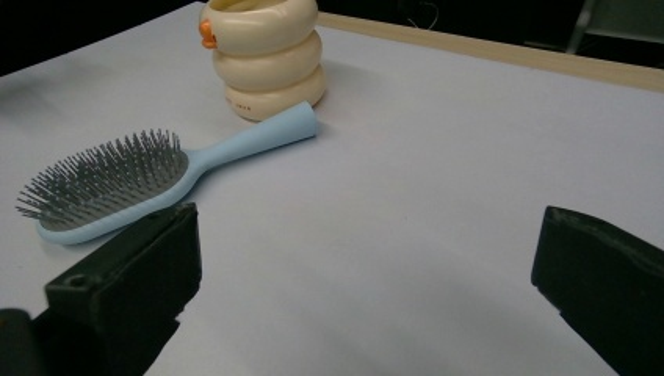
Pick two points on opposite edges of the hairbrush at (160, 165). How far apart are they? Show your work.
Actual size ≈ 22.0 cm
Endpoints: (29, 217), (311, 108)
Size in the image = √((311 - 29)² + (217 - 108)²) = 302 px
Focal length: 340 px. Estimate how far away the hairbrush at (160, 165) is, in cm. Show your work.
Distance = focal length · actual size / size in the image = 340 · 22.0 / 302 = 24.8 cm
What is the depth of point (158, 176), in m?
0.256
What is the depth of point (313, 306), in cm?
19.2
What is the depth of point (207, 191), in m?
0.270
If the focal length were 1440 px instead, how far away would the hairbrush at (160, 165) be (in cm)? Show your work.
Distance = focal length · actual size / size in the image = 1440 · 22.0 / 302 = 104.9 cm
